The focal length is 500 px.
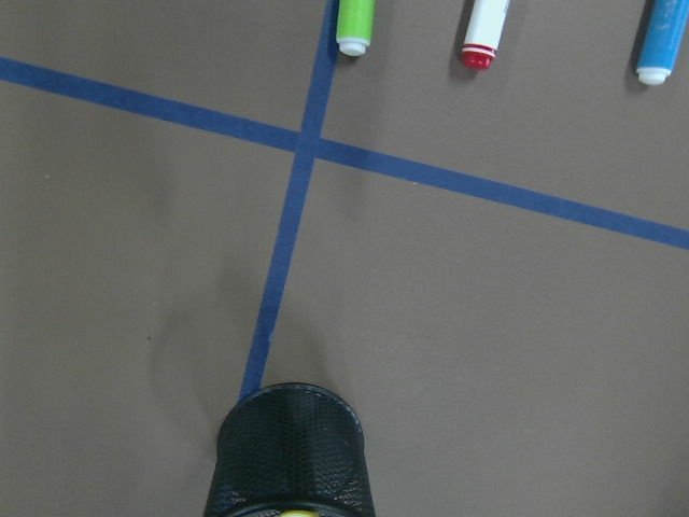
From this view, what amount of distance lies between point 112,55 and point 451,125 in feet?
0.535

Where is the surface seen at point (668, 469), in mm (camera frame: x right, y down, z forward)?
(203, 131, 312)

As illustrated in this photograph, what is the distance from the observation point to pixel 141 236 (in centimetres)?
24.9

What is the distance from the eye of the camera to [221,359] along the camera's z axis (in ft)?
0.880

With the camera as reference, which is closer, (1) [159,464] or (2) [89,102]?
(2) [89,102]

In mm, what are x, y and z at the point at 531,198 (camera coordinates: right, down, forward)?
(98, -32, 261)

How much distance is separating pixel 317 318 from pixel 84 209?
12.7cm

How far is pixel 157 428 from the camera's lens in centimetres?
27.5

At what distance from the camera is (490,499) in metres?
0.306

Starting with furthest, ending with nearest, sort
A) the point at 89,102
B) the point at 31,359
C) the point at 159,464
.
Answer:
the point at 159,464
the point at 31,359
the point at 89,102

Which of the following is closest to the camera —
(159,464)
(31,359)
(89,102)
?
(89,102)

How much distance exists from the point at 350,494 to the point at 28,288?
0.187m

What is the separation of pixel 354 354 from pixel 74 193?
0.163 meters

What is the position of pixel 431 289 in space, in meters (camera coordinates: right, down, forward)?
(0.047, 0.015, 0.269)

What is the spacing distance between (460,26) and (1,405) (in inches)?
12.00

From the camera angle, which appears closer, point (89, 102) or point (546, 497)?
point (89, 102)

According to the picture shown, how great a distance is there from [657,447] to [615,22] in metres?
0.249

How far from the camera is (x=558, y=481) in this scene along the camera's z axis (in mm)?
307

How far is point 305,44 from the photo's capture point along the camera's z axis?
0.769ft

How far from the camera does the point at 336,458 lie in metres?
0.232

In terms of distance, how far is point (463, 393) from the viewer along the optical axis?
286mm

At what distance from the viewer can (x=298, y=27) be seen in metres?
0.232
